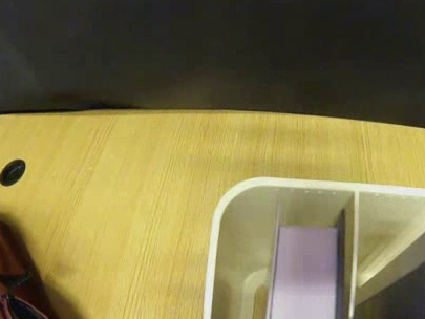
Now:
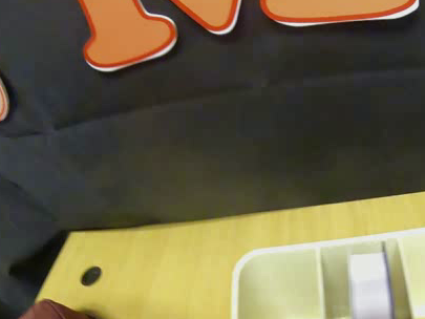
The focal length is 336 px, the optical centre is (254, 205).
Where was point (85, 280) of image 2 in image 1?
[5, 178]
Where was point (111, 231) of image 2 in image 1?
[45, 115]
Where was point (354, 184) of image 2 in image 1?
[371, 102]
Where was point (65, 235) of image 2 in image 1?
out of view
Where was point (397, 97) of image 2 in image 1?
out of view
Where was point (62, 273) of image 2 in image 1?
out of view
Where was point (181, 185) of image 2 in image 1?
[142, 63]
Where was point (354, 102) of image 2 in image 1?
out of view
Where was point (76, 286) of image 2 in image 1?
out of view
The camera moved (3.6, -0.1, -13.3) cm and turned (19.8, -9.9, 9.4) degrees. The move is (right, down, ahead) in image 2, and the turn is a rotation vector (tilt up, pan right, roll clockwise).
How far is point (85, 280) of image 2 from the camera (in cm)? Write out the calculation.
Same point in image 1: (5, 178)
Lens distortion: too large to triangulate
Depth ≈ 59.7 cm
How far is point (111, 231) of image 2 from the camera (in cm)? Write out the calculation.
Same point in image 1: (45, 115)
Lens distortion: too large to triangulate
Depth ≈ 69.1 cm
